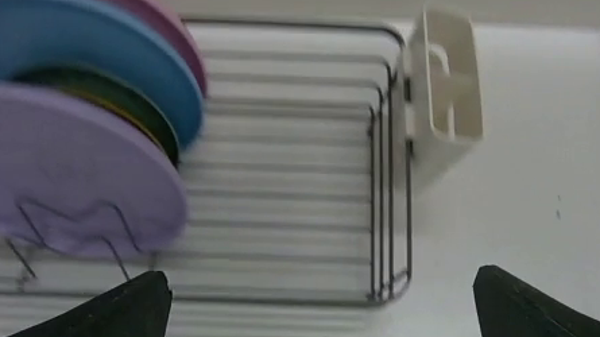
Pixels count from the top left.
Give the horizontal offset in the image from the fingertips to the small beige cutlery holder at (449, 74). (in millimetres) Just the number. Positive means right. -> 95
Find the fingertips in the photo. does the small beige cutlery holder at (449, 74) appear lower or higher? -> higher
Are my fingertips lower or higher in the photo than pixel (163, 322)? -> higher
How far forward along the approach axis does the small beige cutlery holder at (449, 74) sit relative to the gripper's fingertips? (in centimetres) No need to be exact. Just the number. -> 28
